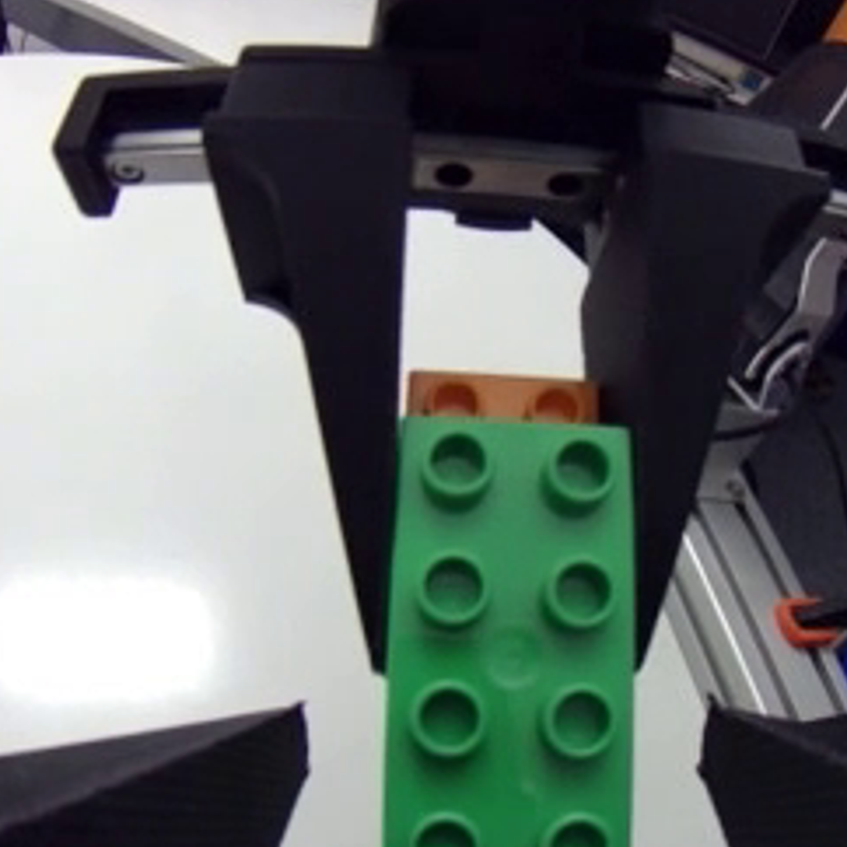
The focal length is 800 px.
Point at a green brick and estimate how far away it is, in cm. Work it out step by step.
Pixel: (516, 530)
Opposite edges: (391, 659), (633, 666)
Span in the image = √((633 − 391)² + (666 − 659)²) = 242 px
True span ≈ 3.2 cm
Depth = focal length × true span / span in the image = 800 × 3.2 / 242 = 10.6 cm
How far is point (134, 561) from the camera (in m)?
0.343
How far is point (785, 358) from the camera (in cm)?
40.9
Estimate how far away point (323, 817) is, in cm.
30.3
